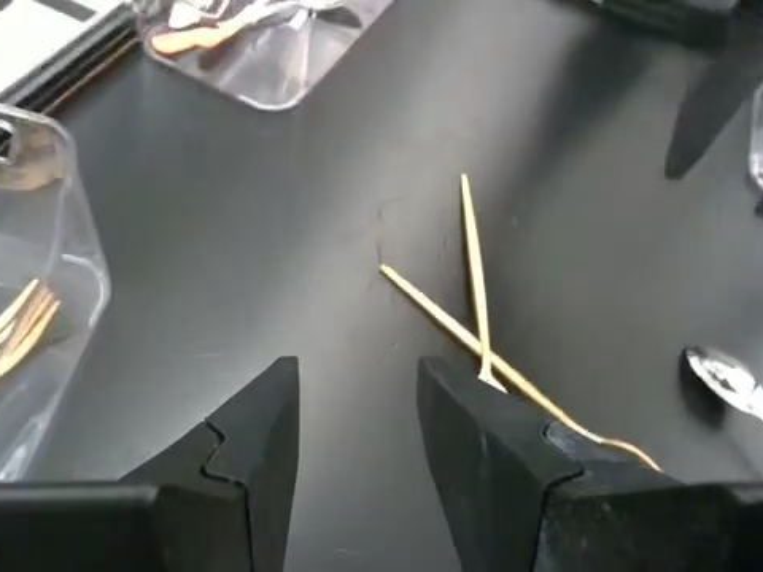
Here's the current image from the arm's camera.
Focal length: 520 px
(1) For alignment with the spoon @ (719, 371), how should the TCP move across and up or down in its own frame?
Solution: 0.238 m right / 0.097 m down
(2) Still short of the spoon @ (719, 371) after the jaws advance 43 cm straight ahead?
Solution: no
